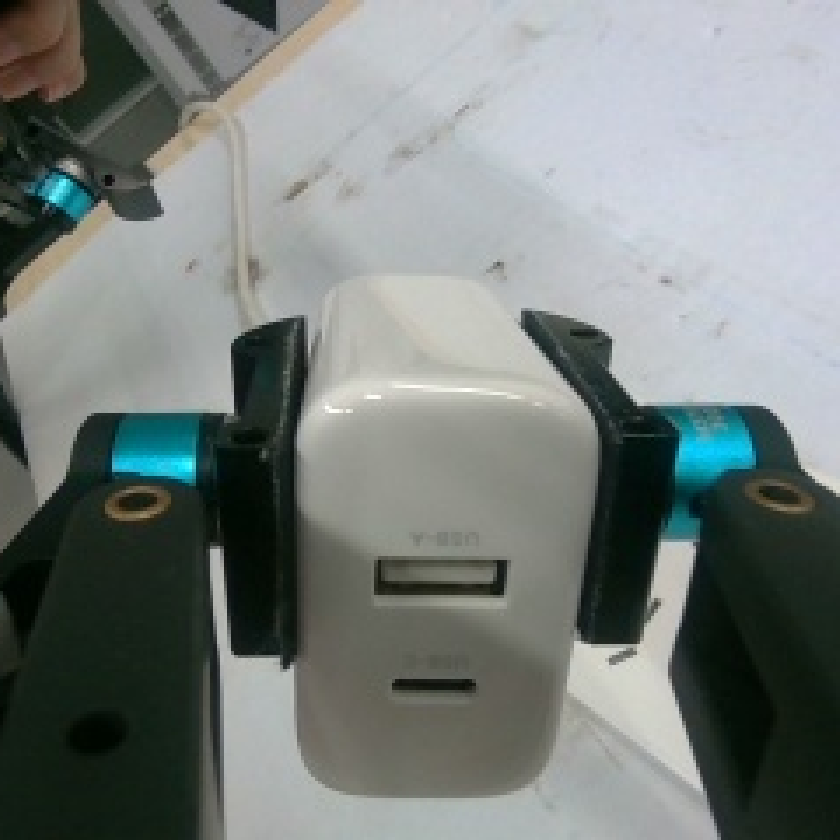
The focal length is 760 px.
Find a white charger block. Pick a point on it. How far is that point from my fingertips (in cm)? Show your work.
Where the fingertips would meet: at (412, 463), depth ≈ 11.2 cm
White charger block: at (449, 446), depth ≈ 8.1 cm
Ahead = object depth - fingertip depth = 8.1 - 11.2 = -3.1 cm
Right of the fingertips ≈ 0.1 cm
Down from the fingertips ≈ -0.4 cm
Total distance = √(ahead² + right² + down²) = √((-3.1)² + 0.1² + (-0.4)²) = 3.1 cm
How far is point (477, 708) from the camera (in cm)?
9.2
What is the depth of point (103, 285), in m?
0.514
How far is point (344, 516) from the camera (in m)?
0.083
